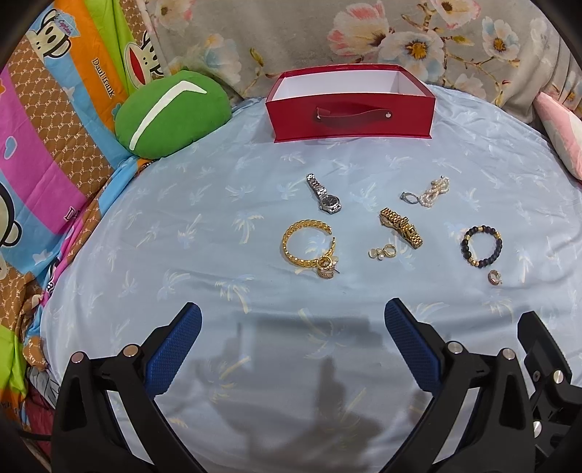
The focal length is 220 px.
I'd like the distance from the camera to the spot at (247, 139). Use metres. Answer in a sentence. From the viewpoint of this photo, the spot at (247, 139) is 0.464 metres away.
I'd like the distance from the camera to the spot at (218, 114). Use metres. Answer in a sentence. From the viewpoint of this photo, the spot at (218, 114) is 0.561 metres away.
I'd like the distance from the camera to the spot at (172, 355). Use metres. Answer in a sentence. From the viewpoint of this photo, the spot at (172, 355) is 0.073 metres away.
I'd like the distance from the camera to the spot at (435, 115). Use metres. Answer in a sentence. From the viewpoint of this photo, the spot at (435, 115) is 0.393 metres away.
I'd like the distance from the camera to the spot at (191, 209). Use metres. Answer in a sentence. From the viewpoint of this photo, the spot at (191, 209) is 0.326 metres away.
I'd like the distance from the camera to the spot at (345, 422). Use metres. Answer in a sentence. From the viewpoint of this photo, the spot at (345, 422) is 0.121 metres away.
